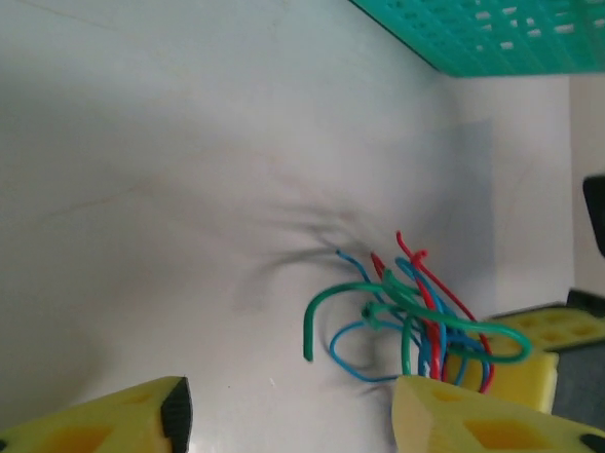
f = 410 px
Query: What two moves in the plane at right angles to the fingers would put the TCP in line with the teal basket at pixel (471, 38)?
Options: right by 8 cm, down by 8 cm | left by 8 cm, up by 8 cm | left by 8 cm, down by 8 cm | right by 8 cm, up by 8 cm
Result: right by 8 cm, up by 8 cm
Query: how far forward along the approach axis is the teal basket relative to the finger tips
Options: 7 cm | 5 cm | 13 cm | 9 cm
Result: 13 cm
